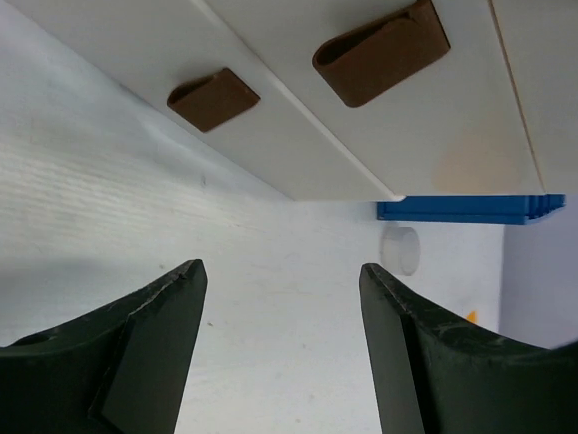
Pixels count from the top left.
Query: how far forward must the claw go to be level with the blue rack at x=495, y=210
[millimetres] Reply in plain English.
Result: The along-axis distance from the fingertips to the blue rack at x=495, y=210 works out to 127 mm.
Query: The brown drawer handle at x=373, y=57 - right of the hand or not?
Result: yes
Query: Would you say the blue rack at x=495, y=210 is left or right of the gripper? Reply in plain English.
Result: Aligning the TCP with the blue rack at x=495, y=210 requires a shift to the right.
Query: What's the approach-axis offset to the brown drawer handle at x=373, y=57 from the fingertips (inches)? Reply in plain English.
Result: Depth-wise, along the approach, the brown drawer handle at x=373, y=57 lies in front of the fingers by 1.2 in.
